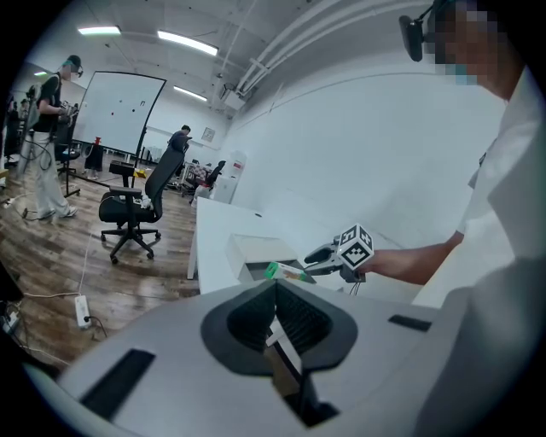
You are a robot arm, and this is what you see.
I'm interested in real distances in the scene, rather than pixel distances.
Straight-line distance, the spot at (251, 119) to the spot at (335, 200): 2761 mm.
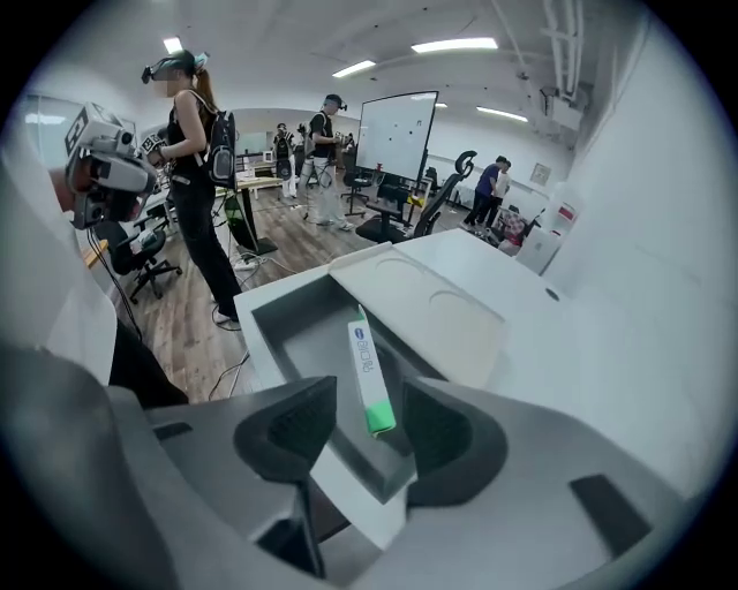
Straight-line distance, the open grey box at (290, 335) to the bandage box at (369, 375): 142 mm.
